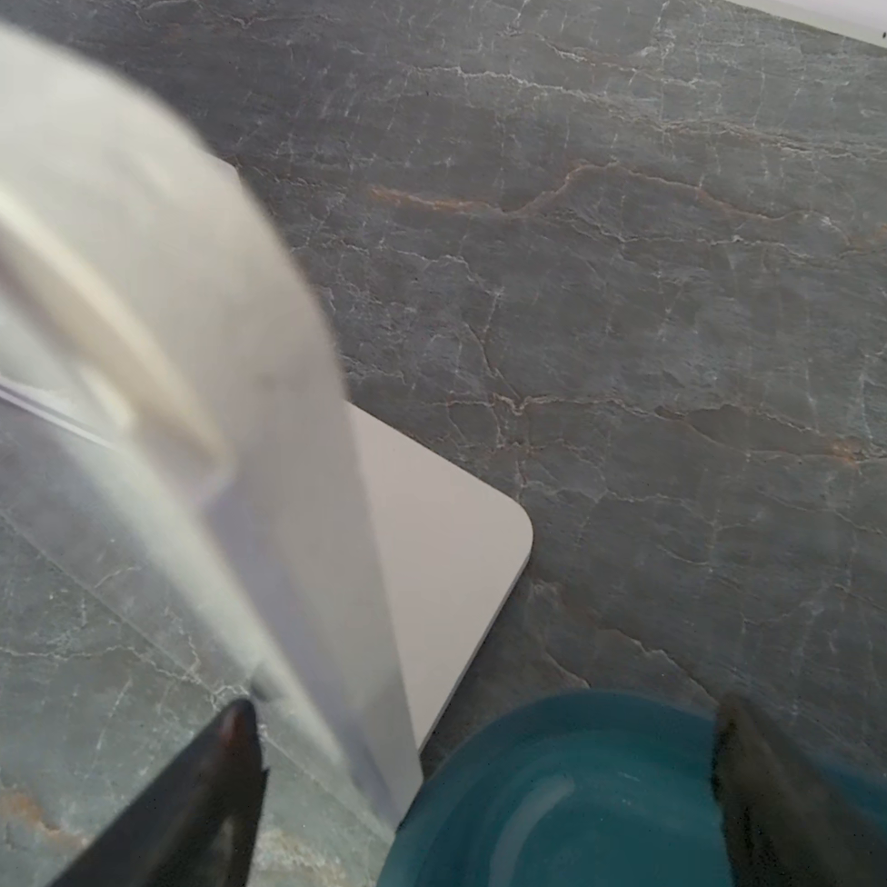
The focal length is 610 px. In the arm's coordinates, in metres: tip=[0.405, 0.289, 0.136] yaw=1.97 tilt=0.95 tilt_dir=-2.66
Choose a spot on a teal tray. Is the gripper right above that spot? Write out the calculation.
Teal tray: pixel (561, 832)
Spot straight below the gripper: (525, 735)
Error right in the picture ≈ 0.011 m
Error up in the picture ≈ -0.024 m
Picture right, in the arm's axes = (cos(yaw), sin(yaw)) = (cos(1.97), sin(1.97)) = (-0.389, 0.921)
Picture up, in the arm's axes = (-sin(yaw), cos(yaw)) = (-0.921, -0.389)
Move = error right × picture right + error up × picture up = 0.011 × (-0.389, 0.921) + (-0.024) × (-0.921, -0.389) = (0.018, 0.019) m
Target = tip + move = (0.405, 0.289) + (0.018, 0.019) = (0.423, 0.308) m
Length of the move = √(0.018² + 0.019²) = 0.026 m
Lined up (within 0.02 m)? 0.026 ≥ 0.02, so no
